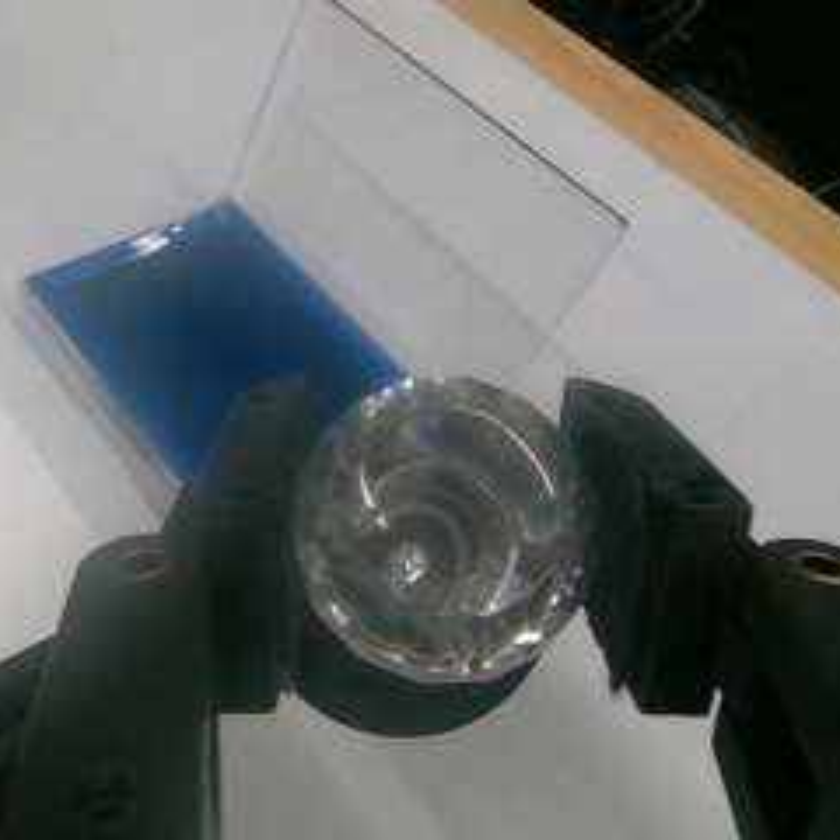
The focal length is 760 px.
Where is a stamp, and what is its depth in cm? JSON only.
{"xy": [439, 526], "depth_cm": 8.8}
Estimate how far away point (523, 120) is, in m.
0.398
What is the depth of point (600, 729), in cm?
21.7
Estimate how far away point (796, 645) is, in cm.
6.1
